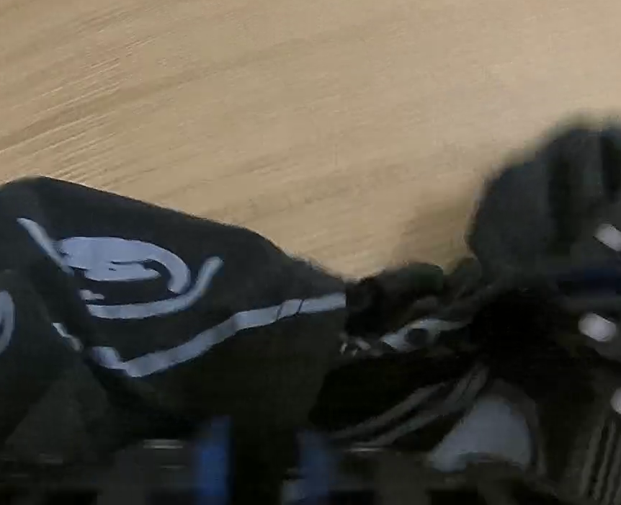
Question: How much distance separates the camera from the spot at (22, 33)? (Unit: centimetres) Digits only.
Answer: 33.9

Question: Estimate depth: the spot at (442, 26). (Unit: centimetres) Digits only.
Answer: 29.6

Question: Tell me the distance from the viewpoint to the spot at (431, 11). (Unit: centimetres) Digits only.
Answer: 30.8

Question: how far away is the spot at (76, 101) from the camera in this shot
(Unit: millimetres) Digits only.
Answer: 269

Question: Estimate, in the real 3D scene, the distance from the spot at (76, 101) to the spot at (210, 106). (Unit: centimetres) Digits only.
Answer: 8.1

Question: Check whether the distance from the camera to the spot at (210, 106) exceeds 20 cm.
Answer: yes

